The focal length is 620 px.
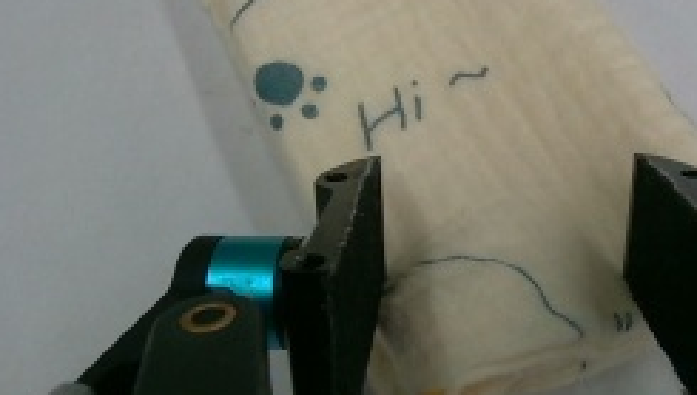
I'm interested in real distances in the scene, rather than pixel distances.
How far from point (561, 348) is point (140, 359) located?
58mm

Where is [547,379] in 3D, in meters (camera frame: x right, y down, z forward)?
(0.033, 0.030, 0.099)

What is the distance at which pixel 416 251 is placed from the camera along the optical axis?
0.332ft

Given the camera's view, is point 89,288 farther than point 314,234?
Yes

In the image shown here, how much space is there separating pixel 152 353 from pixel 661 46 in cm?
12.1

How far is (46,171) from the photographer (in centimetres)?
14.3

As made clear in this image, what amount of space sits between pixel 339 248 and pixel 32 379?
0.258 ft

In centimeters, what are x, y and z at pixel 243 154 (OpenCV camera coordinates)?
(-2.2, -0.9, 13.6)

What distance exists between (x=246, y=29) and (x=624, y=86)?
0.283ft

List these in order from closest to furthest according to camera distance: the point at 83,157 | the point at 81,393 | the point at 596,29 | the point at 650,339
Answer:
the point at 81,393, the point at 650,339, the point at 596,29, the point at 83,157

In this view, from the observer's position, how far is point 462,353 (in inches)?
3.59

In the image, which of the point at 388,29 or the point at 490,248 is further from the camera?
the point at 388,29

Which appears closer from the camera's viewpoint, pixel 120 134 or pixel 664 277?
pixel 664 277

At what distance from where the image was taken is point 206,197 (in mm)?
133

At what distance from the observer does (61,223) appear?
0.136 metres

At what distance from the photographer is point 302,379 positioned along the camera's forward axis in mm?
71

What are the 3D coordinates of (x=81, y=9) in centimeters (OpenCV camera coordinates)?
(-6.5, -4.7, 16.3)

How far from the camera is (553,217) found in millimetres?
100

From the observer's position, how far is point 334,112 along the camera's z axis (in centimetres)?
12.6

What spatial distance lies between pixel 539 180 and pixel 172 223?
0.074m

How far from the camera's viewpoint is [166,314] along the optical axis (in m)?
0.071

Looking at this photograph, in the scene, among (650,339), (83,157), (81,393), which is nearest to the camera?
(81,393)
